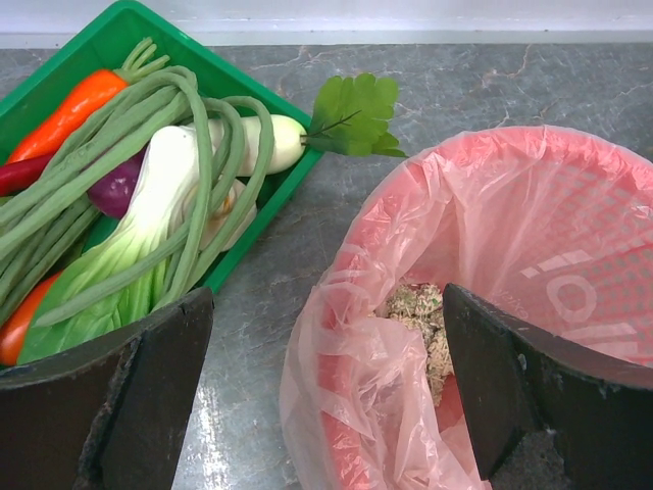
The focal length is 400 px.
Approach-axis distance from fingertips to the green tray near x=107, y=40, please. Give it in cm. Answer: 31.6 centimetres
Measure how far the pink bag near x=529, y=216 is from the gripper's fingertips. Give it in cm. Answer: 18.1 centimetres
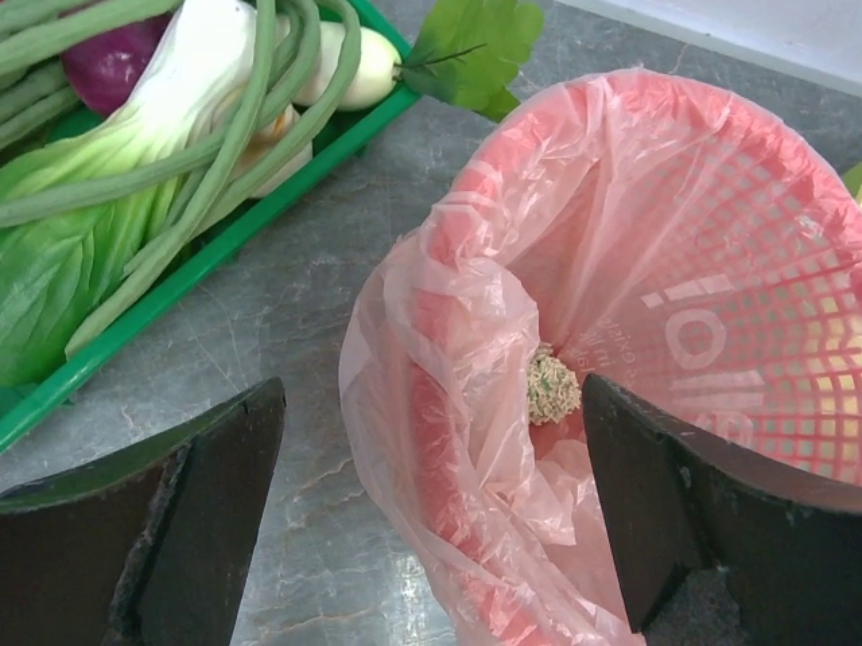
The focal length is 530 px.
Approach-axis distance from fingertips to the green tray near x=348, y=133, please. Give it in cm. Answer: 22.8 centimetres
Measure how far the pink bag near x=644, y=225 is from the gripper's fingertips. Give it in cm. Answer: 19.0 centimetres
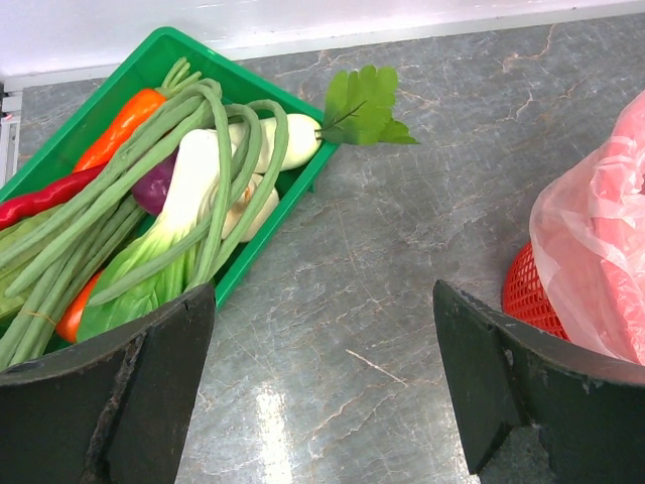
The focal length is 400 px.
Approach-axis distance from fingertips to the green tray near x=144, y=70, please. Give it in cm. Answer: 34.5 centimetres
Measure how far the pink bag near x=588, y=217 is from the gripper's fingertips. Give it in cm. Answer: 15.6 centimetres
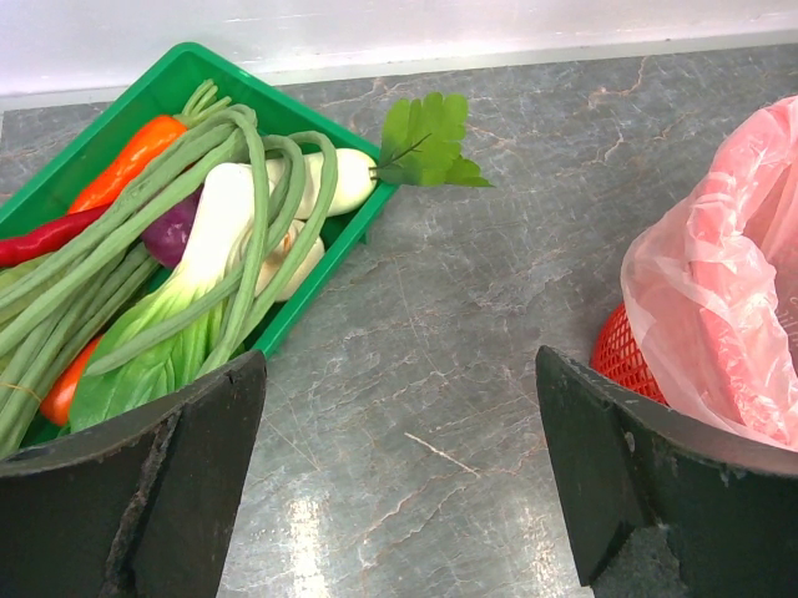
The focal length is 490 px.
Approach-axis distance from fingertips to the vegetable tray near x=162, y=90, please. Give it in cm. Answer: 34.8 centimetres
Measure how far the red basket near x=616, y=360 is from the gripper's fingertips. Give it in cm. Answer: 26.5 centimetres
